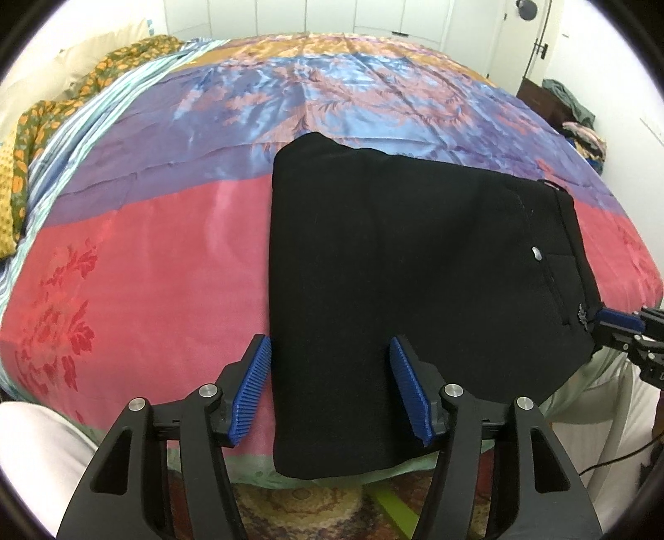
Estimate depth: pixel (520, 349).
0.138m or so.

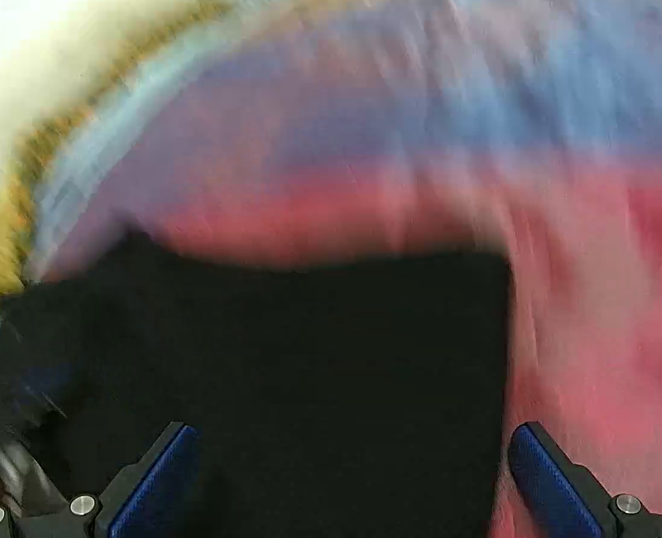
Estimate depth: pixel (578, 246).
0.144m or so.

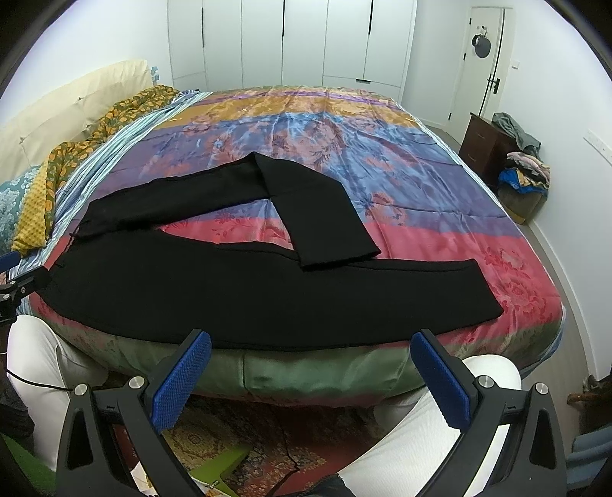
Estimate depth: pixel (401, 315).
0.299m or so.

